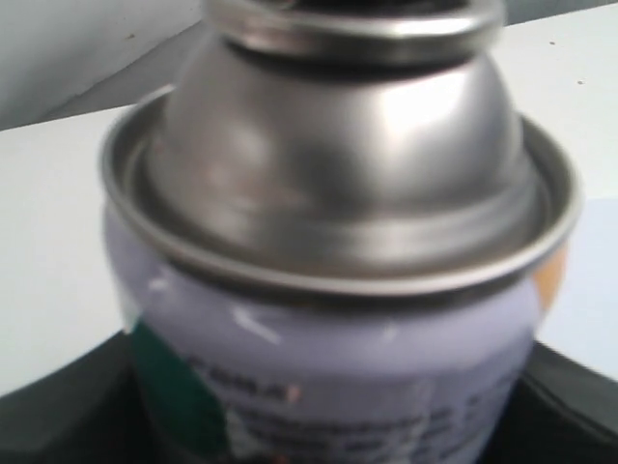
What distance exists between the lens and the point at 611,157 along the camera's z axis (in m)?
0.36

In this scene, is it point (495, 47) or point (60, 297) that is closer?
point (60, 297)

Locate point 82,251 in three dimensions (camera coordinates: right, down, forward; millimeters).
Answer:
(-159, 29, 338)

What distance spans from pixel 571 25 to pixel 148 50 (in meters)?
0.41

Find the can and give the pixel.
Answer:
(338, 164)

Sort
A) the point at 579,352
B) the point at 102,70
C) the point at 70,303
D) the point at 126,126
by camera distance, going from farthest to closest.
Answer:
the point at 102,70
the point at 126,126
the point at 70,303
the point at 579,352

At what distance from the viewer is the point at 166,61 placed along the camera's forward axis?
50.8 centimetres

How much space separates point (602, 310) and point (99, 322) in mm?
311

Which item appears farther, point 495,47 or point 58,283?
point 495,47

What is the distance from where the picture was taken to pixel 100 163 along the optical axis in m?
0.38

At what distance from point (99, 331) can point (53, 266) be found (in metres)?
0.07

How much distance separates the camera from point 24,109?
1.681ft

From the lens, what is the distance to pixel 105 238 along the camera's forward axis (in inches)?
13.42

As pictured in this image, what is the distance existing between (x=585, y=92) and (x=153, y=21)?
1.293 feet

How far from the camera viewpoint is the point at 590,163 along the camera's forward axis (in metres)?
0.35

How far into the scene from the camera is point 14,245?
0.34 meters

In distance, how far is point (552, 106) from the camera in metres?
0.39

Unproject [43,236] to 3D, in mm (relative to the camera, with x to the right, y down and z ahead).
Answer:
(-191, 18, 348)
